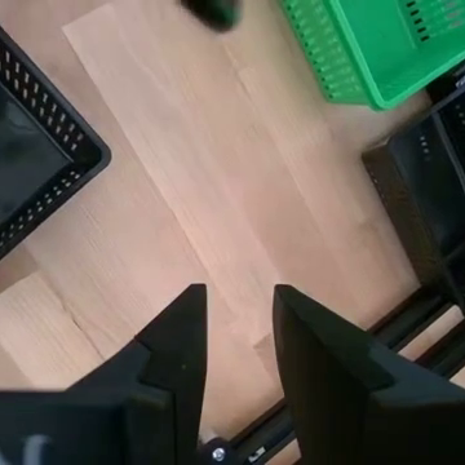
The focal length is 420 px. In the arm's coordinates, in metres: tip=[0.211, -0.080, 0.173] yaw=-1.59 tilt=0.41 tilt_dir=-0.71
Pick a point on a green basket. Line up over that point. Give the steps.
Green basket: pixel (380, 44)
Going straight down, the gripper lands at: (143, 249)
Error right in the image: about 0.189 m
Error up in the image: about 0.161 m
Image right, in the arm's axes = (cos(yaw), sin(yaw)) = (cos(-1.59), sin(-1.59)) = (-0.019, -1.000)
Image up, in the arm's axes = (-sin(yaw), cos(yaw)) = (1.000, -0.019)
Move = error right * image right + error up * image up = 0.189 * (-0.019, -1.000) + 0.161 * (1.000, -0.019) = (0.157, -0.192) m
Target = tip + move = (0.211, -0.080) + (0.157, -0.192) = (0.368, -0.272) m
Length of the move = sqrt(0.157^2 + (-0.192)^2) = 0.248 m
Lined up before the move (within 0.02 m)? 0.248 >= 0.02, so no
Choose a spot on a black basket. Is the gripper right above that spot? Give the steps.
Black basket: pixel (452, 173)
Going straight down, the gripper lands at: (143, 249)
Error right in the image: about 0.269 m
Error up in the image: about 0.060 m
Image right, in the arm's axes = (cos(yaw), sin(yaw)) = (cos(-1.59), sin(-1.59)) = (-0.019, -1.000)
Image up, in the arm's axes = (-sin(yaw), cos(yaw)) = (1.000, -0.019)
Move = error right * image right + error up * image up = 0.269 * (-0.019, -1.000) + 0.060 * (1.000, -0.019) = (0.055, -0.270) m
Target = tip + move = (0.211, -0.080) + (0.055, -0.270) = (0.266, -0.350) m
Length of the move = sqrt(0.055^2 + (-0.270)^2) = 0.276 m
Lined up (within 0.02 m)? 0.276 >= 0.02, so no
